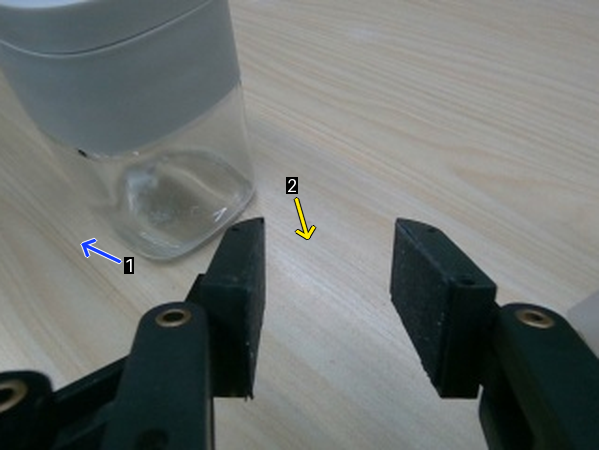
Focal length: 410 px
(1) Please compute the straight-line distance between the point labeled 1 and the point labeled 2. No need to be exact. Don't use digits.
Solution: eleven centimetres
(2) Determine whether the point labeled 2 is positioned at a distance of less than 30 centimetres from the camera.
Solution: yes
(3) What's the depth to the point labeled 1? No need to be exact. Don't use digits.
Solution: twenty centimetres
